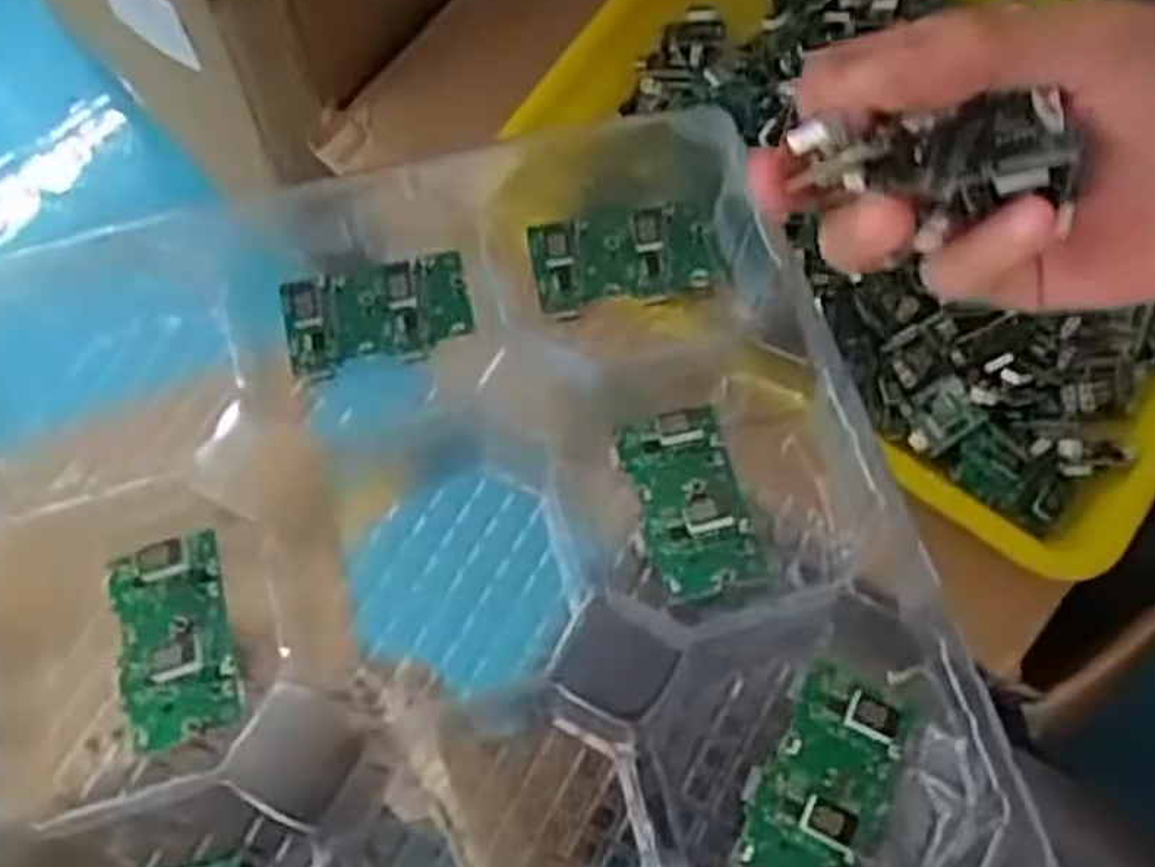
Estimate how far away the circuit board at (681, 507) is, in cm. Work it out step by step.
Edges: (664, 413), (717, 602)
Physical size ≈ 5.5 cm
Size in the image = √((717 - 664)² + (602 - 413)²) = 196 px
Focal length ≈ 1150 px
Depth = focal length · physical size / size in the image = 1150 · 5.5 / 196 = 32.3 cm
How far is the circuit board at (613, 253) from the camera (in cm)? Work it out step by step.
Edges: (532, 274), (716, 241)
Physical size ≈ 5.9 cm
Size in the image = √((716 - 532)² + (274 - 241)²) = 187 px
Depth = focal length · physical size / size in the image = 1150 · 5.9 / 187 = 36.3 cm
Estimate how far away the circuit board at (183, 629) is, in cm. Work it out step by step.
Edges: (152, 543), (191, 743)
Physical size ≈ 5.4 cm
Size in the image = √((191 - 152)² + (743 - 543)²) = 204 px
Depth = focal length · physical size / size in the image = 1150 · 5.4 / 204 = 30.4 cm
